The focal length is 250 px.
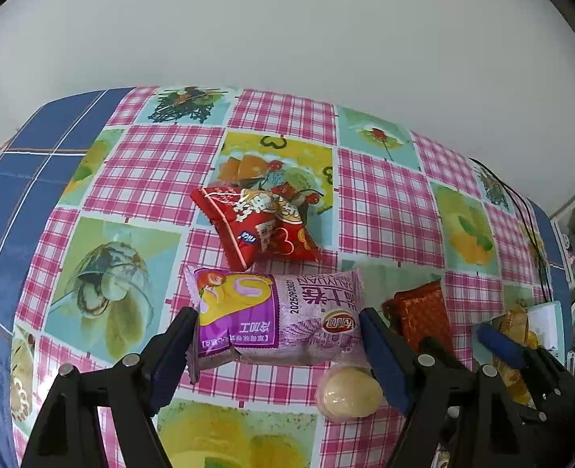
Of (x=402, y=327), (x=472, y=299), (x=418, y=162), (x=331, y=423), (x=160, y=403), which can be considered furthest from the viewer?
(x=418, y=162)

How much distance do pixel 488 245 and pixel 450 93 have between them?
21.6cm

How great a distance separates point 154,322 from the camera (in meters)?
0.150

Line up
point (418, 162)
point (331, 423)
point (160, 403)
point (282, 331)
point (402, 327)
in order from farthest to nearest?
point (418, 162)
point (402, 327)
point (331, 423)
point (282, 331)
point (160, 403)

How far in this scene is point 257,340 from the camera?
91 millimetres

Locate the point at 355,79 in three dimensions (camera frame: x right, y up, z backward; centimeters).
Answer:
(9.0, 20.2, -26.6)

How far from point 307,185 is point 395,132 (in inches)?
7.06

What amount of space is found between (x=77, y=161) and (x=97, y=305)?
0.183 meters

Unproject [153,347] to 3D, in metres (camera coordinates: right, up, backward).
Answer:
(-0.047, -0.040, -0.071)

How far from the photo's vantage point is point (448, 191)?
0.881 ft

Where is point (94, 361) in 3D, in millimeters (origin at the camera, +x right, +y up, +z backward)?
(-144, -94, -123)

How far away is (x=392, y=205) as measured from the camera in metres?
0.234

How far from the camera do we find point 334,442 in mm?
130

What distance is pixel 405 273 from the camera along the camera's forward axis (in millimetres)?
205

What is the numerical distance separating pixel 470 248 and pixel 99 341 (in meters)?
0.380

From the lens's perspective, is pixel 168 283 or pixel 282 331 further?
pixel 168 283

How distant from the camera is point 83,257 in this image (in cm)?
15.8

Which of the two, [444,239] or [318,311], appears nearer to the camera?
[318,311]

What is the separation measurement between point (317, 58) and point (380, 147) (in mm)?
137

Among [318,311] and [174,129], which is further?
[174,129]

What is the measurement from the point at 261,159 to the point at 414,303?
7.50 inches

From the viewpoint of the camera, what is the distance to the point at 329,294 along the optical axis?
4.19 inches

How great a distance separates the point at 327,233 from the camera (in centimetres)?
20.7
